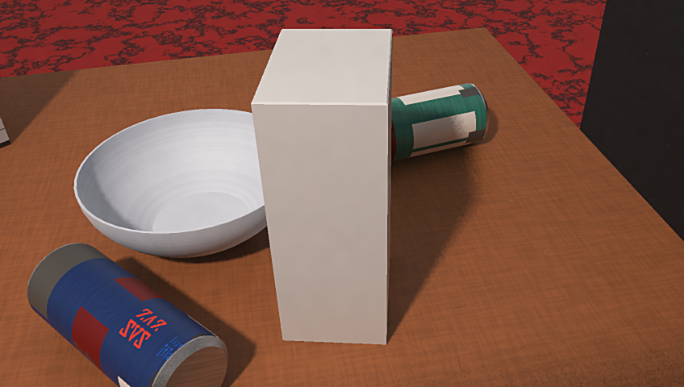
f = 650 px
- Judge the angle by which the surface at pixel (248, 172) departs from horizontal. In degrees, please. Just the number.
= 38
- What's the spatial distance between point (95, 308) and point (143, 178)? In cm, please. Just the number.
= 18
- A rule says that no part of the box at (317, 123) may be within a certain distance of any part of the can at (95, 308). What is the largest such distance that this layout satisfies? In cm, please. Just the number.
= 4
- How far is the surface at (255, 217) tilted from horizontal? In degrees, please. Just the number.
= 82
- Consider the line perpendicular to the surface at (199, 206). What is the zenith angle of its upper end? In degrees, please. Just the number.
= 0
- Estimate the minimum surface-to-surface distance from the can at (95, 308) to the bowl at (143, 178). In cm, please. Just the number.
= 1
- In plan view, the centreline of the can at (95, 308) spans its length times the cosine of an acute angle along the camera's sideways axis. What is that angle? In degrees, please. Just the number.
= 40
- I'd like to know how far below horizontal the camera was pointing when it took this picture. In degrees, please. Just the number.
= 36
